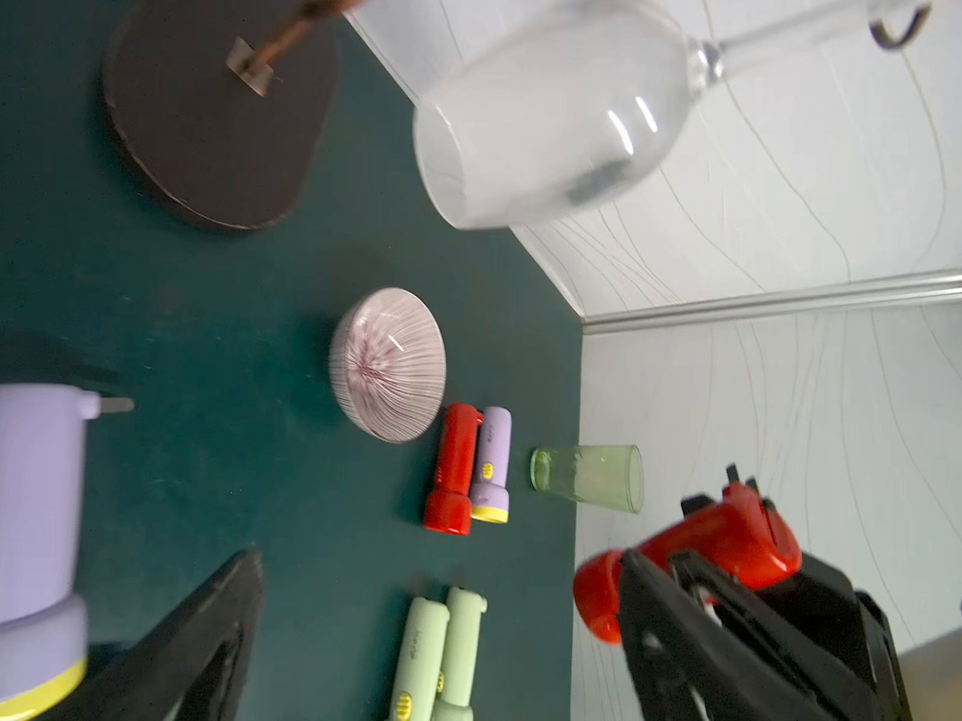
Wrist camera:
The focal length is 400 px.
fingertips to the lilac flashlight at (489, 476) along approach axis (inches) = 11
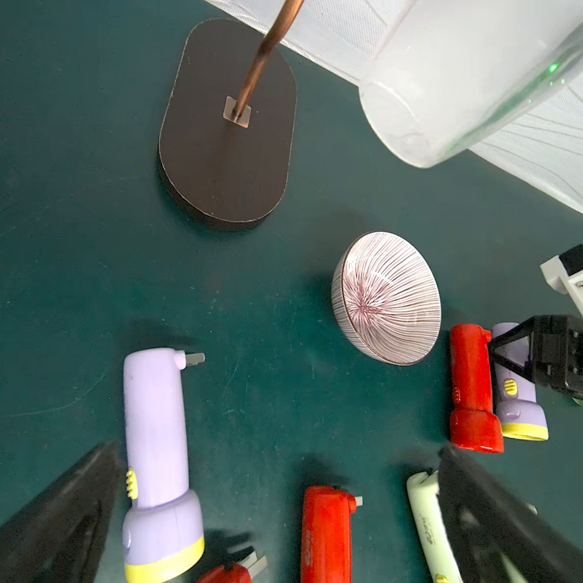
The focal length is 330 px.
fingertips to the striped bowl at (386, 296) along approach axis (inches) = 9
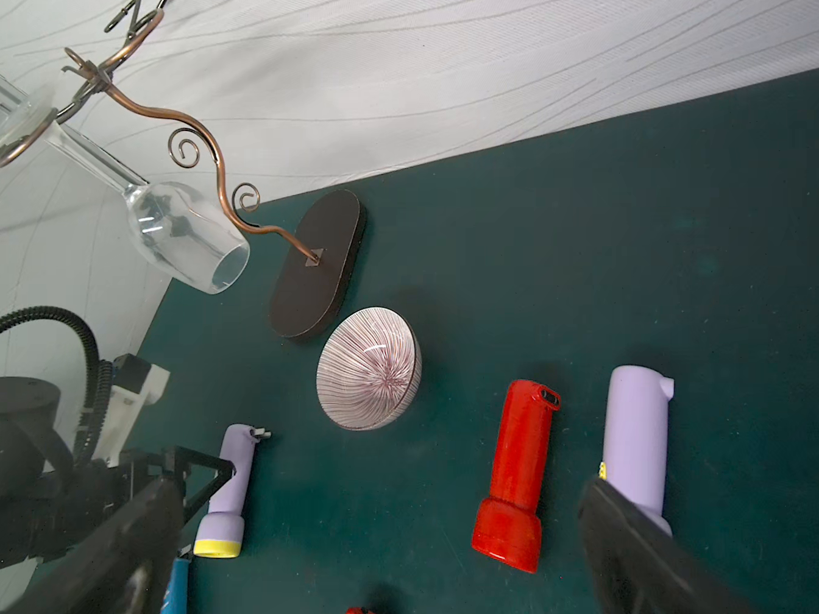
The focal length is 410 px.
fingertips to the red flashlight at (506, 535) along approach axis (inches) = 5
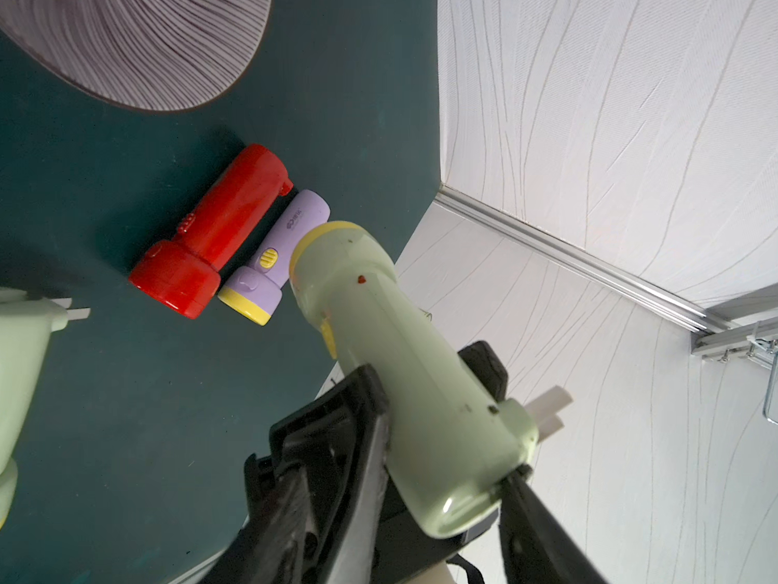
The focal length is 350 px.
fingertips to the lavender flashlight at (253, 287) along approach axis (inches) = 8
